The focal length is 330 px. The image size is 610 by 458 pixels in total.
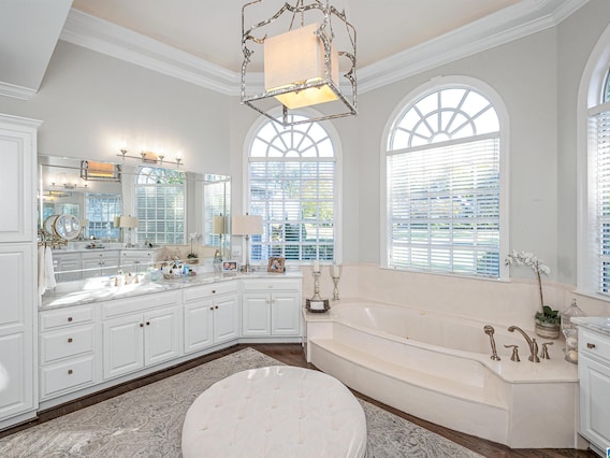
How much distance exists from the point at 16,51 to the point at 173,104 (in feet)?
5.73

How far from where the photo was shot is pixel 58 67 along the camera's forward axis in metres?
2.89

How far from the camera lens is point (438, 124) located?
3.83 m

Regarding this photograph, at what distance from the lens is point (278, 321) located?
3.97m

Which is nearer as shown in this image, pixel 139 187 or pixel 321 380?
pixel 321 380

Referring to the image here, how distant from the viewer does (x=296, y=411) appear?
1.80 meters

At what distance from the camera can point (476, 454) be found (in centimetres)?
216

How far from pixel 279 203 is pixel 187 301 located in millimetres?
1802

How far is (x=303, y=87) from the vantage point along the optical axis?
1.71 m

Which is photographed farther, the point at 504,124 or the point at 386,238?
the point at 386,238

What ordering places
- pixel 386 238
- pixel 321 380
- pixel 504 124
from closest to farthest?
pixel 321 380, pixel 504 124, pixel 386 238

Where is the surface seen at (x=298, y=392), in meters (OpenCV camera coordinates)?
(-0.05, 1.01, 2.00)

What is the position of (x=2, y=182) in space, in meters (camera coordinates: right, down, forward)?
(-2.21, -0.34, 2.27)

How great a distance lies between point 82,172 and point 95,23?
4.56ft

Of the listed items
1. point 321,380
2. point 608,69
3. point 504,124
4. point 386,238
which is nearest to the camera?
point 321,380

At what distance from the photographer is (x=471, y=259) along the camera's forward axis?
362 cm

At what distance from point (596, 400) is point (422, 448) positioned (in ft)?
3.65

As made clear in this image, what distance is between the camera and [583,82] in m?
2.81

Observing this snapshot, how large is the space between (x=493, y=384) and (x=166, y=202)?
353 centimetres

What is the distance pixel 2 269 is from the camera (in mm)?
2266

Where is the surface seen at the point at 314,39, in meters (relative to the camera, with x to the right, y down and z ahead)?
(0.04, -0.98, 1.69)

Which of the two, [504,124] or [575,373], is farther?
[504,124]

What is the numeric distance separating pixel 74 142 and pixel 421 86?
3772 millimetres
